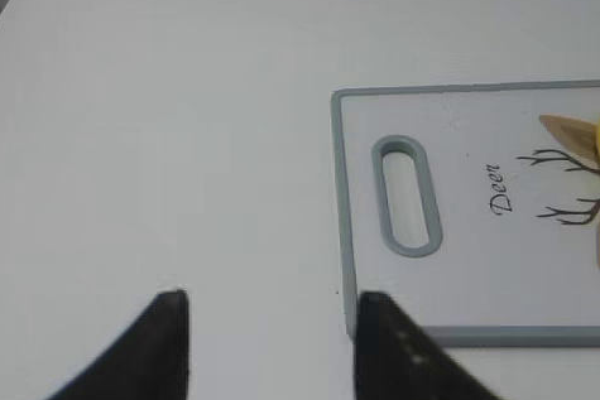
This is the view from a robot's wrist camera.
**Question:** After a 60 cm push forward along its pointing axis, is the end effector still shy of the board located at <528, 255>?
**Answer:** No.

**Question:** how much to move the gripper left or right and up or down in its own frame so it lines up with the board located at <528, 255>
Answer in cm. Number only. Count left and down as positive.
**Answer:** -16.9, 11.9

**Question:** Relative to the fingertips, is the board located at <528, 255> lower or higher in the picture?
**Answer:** Higher.

